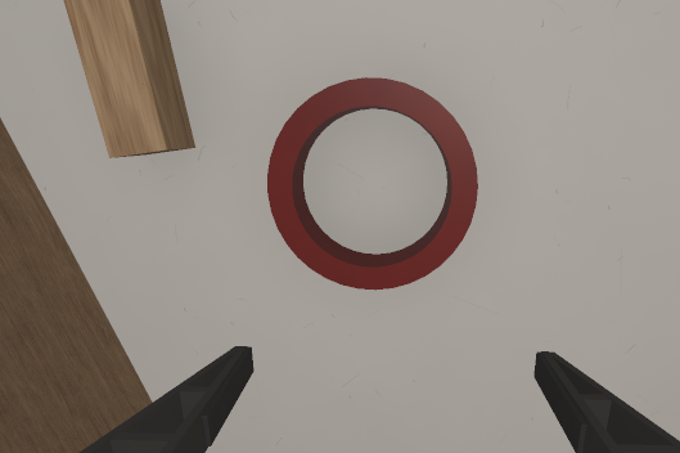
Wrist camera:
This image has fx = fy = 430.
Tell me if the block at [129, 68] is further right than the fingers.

No

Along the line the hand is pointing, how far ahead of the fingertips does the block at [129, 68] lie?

Around 9.4 centimetres to go.

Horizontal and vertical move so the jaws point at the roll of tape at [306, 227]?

4.4 centimetres left and 1.5 centimetres up, then it's aligned.

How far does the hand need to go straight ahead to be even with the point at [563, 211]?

Roughly 11.7 centimetres ahead of the tips.

